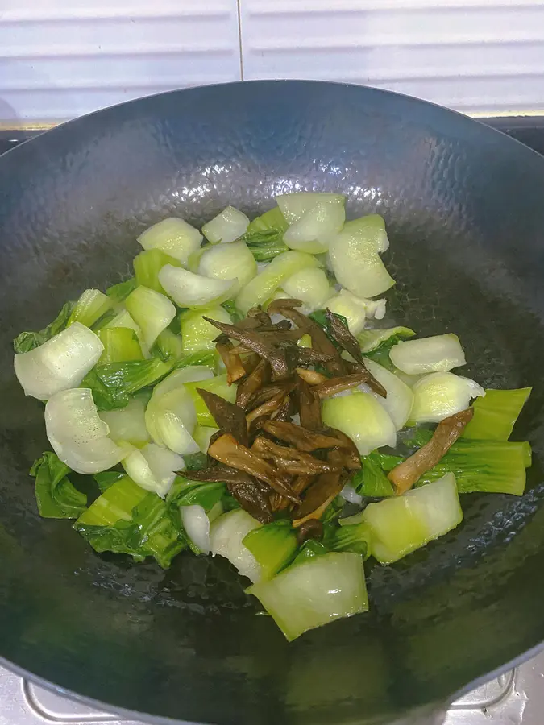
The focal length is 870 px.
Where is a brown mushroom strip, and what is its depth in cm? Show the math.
Pixel: (265, 346)
Endpoints: (205, 316), (296, 362)
Apparent span = √((296 - 205)² + (362 - 316)²) = 102 px
Real span ≈ 4.7 cm
Distance = focal length · real span / apparent span = 870 · 4.7 / 102 = 40.1 cm
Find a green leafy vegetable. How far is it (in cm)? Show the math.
Pixel: (484, 466)
Endpoints: (423, 474), (529, 465)
Apparent span = √((529 - 423)² + (474 - 465)²) = 106 px
Real span ≈ 4.7 cm
Distance = focal length · real span / apparent span = 870 · 4.7 / 106 = 38.6 cm
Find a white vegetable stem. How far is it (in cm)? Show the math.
Pixel: (413, 519)
Endpoints: (371, 543), (457, 493)
Apparent span = √((457 - 371)² + (543 - 493)²) = 99 px
Real span ≈ 4.2 cm
Distance = focal length · real span / apparent span = 870 · 4.2 / 99 = 36.9 cm
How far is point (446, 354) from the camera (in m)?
0.414
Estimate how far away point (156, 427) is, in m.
0.387
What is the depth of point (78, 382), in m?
0.403
